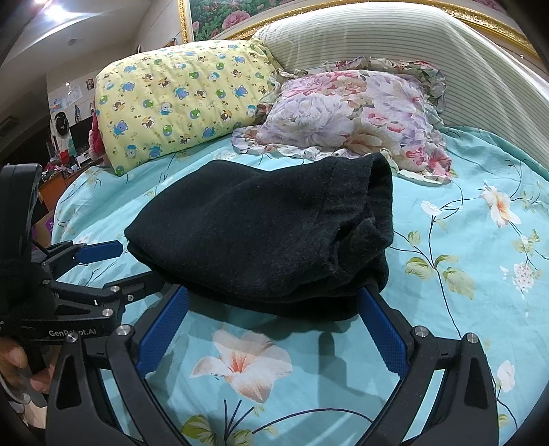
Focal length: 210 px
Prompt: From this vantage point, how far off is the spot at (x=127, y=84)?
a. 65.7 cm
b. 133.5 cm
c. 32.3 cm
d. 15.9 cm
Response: c.

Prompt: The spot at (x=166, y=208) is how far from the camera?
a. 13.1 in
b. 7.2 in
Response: b.

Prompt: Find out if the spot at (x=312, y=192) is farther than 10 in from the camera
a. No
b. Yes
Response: a.

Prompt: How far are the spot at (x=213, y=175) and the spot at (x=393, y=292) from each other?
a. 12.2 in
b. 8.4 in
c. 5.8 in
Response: b.

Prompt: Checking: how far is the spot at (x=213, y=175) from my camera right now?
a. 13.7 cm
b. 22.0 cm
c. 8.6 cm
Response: b.

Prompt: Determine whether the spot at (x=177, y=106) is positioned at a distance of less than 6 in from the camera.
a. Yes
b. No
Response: b.

